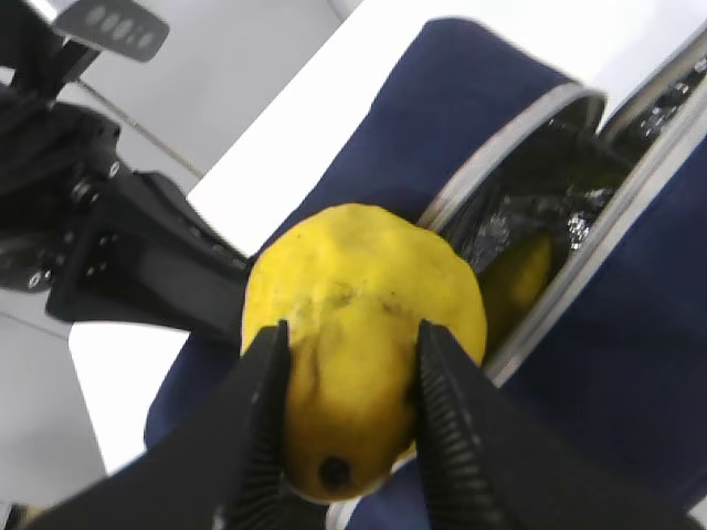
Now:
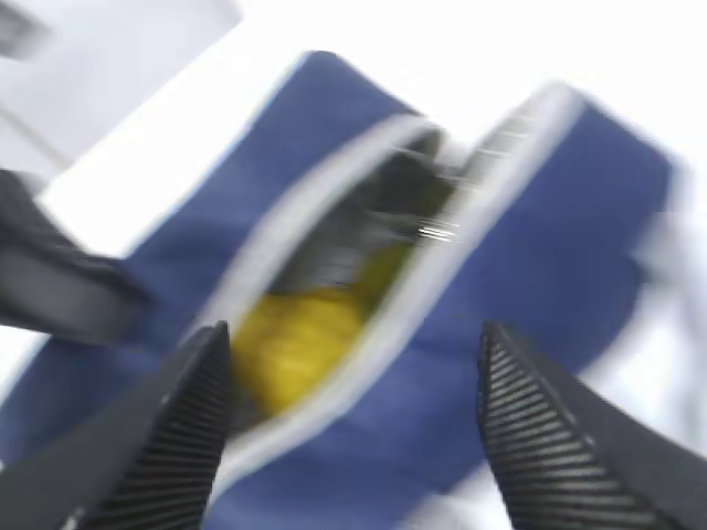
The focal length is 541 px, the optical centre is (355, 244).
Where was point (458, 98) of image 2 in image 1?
[615, 68]
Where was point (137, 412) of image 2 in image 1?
on the gripper
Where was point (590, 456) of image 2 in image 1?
on the gripper
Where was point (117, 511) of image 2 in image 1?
on the gripper
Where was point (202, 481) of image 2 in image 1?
on the gripper
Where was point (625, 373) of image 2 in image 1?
out of view
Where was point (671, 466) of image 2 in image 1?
on the gripper
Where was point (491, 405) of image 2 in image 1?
on the gripper
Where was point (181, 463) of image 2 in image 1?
on the gripper
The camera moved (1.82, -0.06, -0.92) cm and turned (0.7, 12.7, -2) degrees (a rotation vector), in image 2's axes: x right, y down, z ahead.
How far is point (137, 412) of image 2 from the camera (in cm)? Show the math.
Match in image 1: it moves with the camera, so can't triangulate
Depth by eye ≈ 8.2 cm
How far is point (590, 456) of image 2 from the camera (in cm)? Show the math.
Match in image 1: it moves with the camera, so can't triangulate
Depth by eye ≈ 7.1 cm
